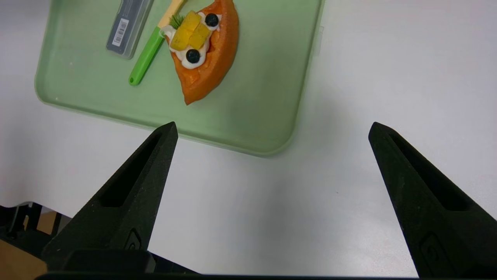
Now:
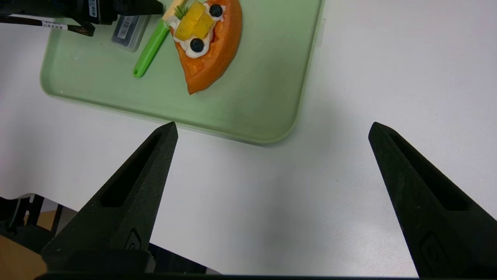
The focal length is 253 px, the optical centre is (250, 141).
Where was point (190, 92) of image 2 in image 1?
[187, 103]
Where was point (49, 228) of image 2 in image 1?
[49, 232]
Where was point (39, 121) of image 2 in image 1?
[35, 129]
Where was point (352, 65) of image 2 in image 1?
[351, 75]
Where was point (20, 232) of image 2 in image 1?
[20, 237]
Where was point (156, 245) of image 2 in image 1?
[156, 255]
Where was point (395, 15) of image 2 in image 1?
[394, 24]
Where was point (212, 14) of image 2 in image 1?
[208, 24]
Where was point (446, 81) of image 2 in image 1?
[446, 92]
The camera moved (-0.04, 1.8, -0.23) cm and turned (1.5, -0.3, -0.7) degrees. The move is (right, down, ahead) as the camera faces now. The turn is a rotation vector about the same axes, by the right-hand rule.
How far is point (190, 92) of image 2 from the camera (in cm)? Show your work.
In image 1: (187, 103)
Lens distortion: small
Corrected for the turn = (187, 103) rotated by (-1.5, 0.3, 0.7) degrees = (189, 109)
Parallax in y = 109 - 92 = 17 px
Pixels from centre = 109 - 141 = -32 px
Depth = (focal length * move down - pixels from centre * move ahead) / parallax = (253 * 1.8 - (-32) * (-0.23)) / 17 = (455.4 - 7.36) / 17 = 448.04 / 17 = 26.4 cm
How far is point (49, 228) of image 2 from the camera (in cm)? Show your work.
In image 1: (49, 232)
Lens distortion: small
Corrected for the turn = (49, 232) rotated by (-1.5, 0.3, 0.7) degrees = (48, 237)
Parallax in y = 237 - 228 = 9 px, too small to triangulate
Estimated depth: about 51.3 cm
